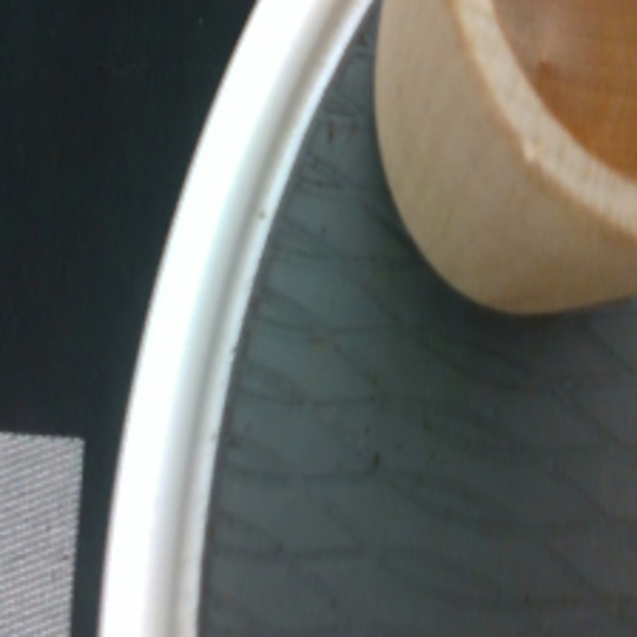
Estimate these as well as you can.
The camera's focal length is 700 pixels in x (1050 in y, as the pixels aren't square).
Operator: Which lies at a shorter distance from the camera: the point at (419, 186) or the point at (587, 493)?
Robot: Between the point at (419, 186) and the point at (587, 493), the lens is nearest to the point at (419, 186).
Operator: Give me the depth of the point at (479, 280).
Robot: From the viewpoint of this photo, the point at (479, 280) is 11.9cm away.
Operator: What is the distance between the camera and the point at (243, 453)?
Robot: As far as I can tell, the point at (243, 453) is 13.8cm from the camera.
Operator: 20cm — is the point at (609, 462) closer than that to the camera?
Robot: Yes
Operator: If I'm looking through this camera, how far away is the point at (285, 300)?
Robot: The estimated depth of the point at (285, 300) from the camera is 14.1cm.
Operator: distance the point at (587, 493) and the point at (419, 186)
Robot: Going straight from the point at (587, 493) to the point at (419, 186) covers 6.0cm.
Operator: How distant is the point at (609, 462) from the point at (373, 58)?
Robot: The real-world distance between the point at (373, 58) and the point at (609, 462) is approximately 7.3cm.
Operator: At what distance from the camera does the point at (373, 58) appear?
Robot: Relative to the camera, the point at (373, 58) sits at a depth of 14.5cm.
